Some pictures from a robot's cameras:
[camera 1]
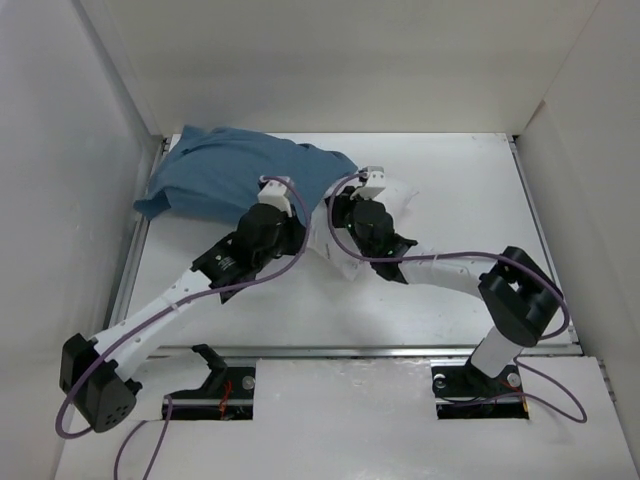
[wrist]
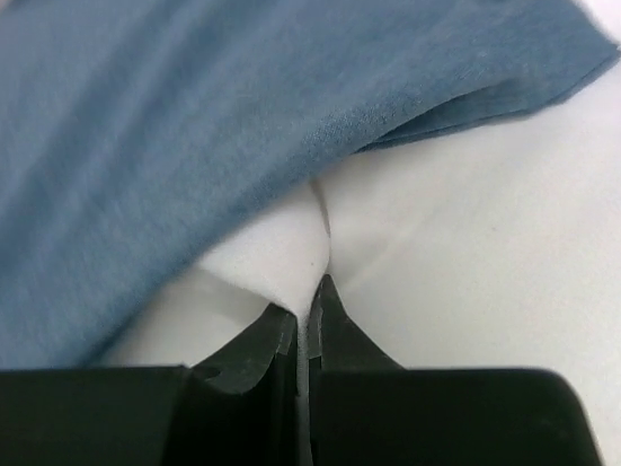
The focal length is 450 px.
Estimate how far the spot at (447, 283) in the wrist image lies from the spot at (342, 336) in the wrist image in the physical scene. Roughly 12.1 cm.
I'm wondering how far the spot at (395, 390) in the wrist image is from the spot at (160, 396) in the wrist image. It's about 1.7 cm.
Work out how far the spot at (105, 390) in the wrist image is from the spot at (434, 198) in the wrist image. 19.9 cm or so.
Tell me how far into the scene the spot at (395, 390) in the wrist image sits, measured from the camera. About 3.2 cm.
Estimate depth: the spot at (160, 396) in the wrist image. 3.3 cm, roughly.
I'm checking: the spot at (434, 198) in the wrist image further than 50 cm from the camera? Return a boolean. false
